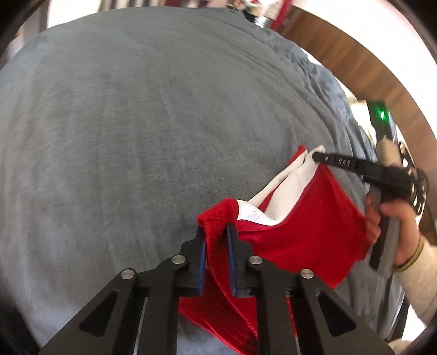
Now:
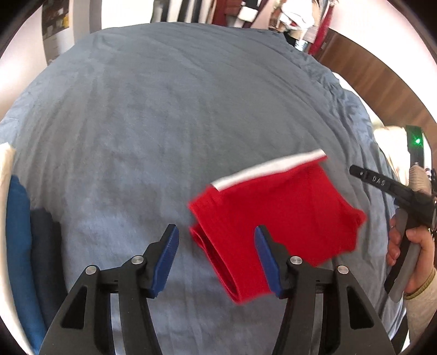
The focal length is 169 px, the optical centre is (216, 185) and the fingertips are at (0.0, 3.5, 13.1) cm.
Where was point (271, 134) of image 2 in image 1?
[254, 122]
